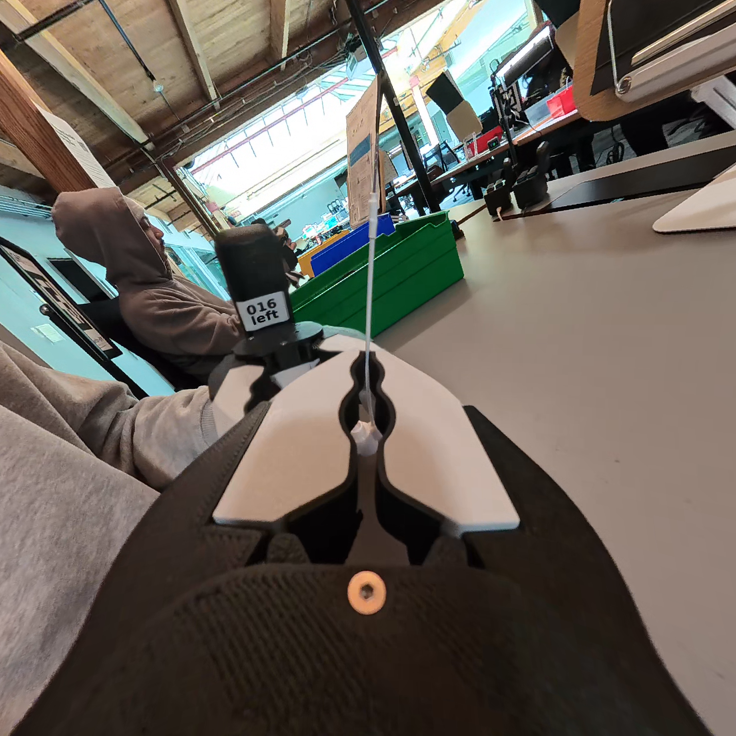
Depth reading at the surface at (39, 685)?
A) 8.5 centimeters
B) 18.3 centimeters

B

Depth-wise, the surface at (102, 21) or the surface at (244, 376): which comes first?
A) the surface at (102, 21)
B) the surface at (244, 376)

B

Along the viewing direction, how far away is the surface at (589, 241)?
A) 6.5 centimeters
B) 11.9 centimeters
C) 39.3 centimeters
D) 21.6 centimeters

C

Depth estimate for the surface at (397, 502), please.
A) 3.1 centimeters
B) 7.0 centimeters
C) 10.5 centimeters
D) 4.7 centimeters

B

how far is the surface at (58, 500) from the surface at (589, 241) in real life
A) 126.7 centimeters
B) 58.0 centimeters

B

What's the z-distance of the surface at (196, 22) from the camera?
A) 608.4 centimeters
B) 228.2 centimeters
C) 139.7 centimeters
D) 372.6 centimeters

D

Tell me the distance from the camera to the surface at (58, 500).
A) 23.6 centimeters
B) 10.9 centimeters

A

